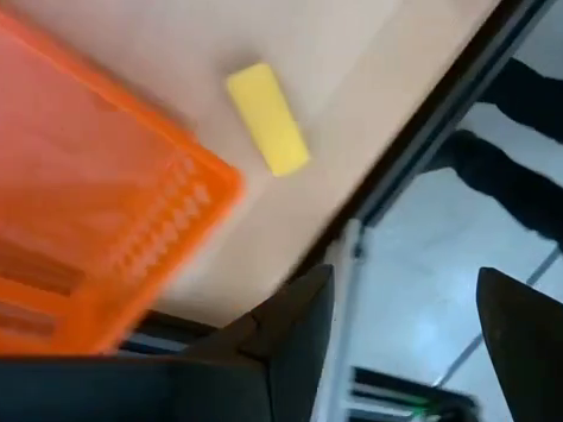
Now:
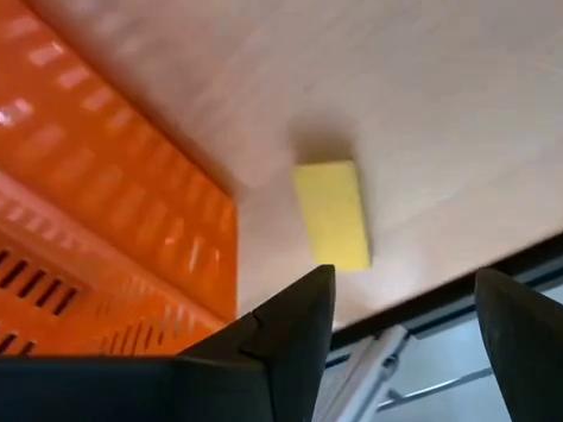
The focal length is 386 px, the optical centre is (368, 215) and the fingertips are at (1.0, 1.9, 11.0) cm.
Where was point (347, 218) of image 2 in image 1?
[280, 119]
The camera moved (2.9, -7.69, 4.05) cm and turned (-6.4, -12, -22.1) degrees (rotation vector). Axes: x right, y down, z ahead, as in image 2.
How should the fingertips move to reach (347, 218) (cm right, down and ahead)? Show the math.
In image 1: (280, 119)
Lens distortion: small
Without the rotation = (280, 119) rotated by (6.4, 12, 22.1) degrees = (410, 63)
Shift in y = 63 − 218 = -155 px
Pixels from centre = 63 − 215 = -152 px
Depth = (focal length × move down − pixels from centre × move ahead) / shift = (386 × (-7.69) − (-152) × 4.05) / (-155) = (-2968.34 − (-615.6)) / (-155) = -2352.74 / (-155) = 15.2 cm
Right of the camera = (x − centre x) × depth / focal length = (347 − 368) × 15.2 / 386 = -0.8 cm
Down from the camera = (y − centre y) × depth / focal length = (218 − 215) × 15.2 / 386 = 0.1 cm
Offset = (right, down, depth) − fingertips = (-0.8, 0.1, 15.2) − (1.0, 1.9, 11.0) = (-1.8, -1.8, 4.2) cm
Would the fingertips close on that exact spot? no
